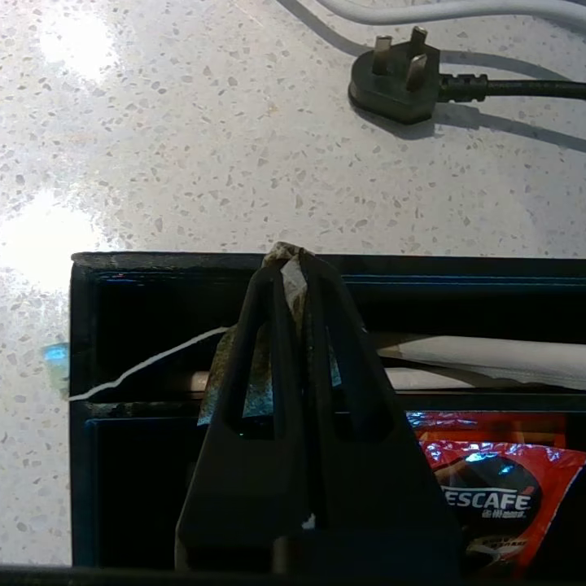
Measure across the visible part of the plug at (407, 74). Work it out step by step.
Real size ~ 3.9 cm
Endpoints: (353, 66), (441, 80)
Size in the image = sqrt((441 - 353)**2 + (80 - 66)**2) = 89 px
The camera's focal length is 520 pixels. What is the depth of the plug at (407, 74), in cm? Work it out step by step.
Depth = focal length * real size / size in the image = 520 * 3.9 / 89 = 22.8 cm
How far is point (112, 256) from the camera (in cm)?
12.8
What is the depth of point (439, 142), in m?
0.244
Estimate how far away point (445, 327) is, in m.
0.169
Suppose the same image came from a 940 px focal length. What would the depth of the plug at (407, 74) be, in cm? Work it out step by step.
Depth = focal length * real size / size in the image = 940 * 3.9 / 89 = 41.2 cm
